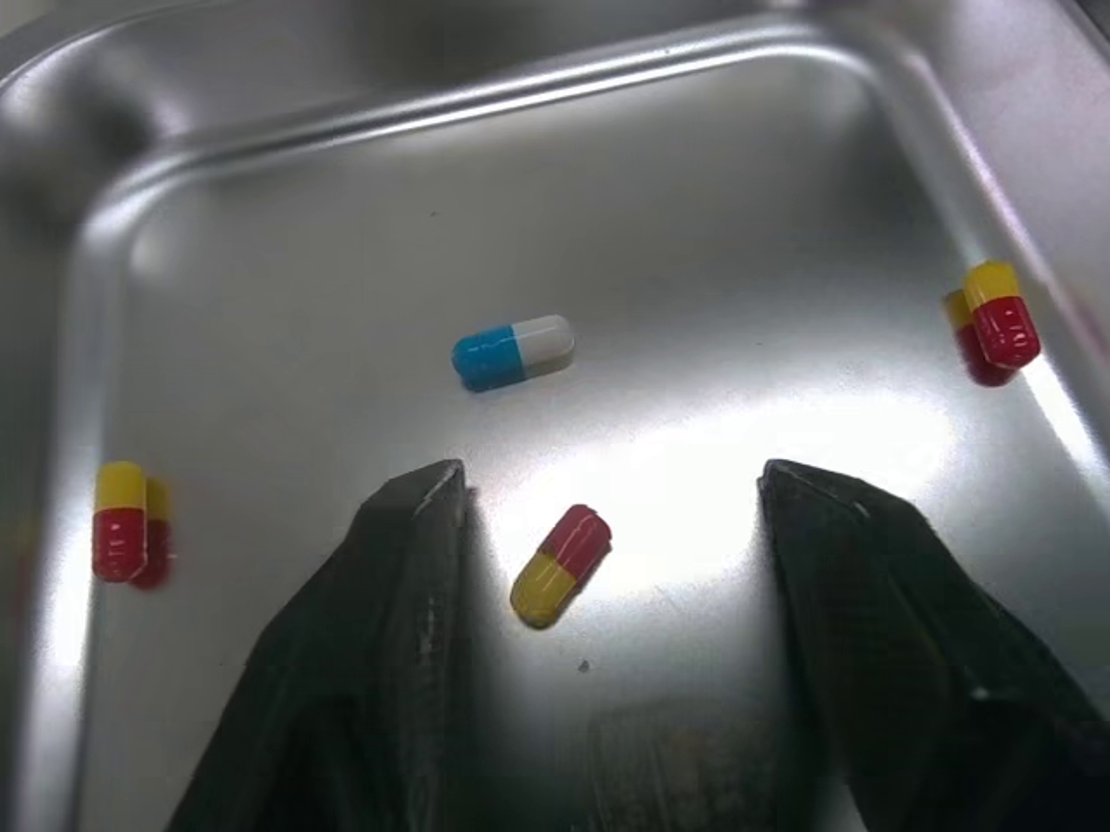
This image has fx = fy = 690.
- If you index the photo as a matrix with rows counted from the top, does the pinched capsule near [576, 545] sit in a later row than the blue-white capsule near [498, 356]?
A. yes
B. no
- A.
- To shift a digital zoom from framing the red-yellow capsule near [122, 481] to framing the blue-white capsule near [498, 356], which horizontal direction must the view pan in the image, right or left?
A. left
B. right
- B.
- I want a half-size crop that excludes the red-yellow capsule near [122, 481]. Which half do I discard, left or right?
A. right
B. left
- B.
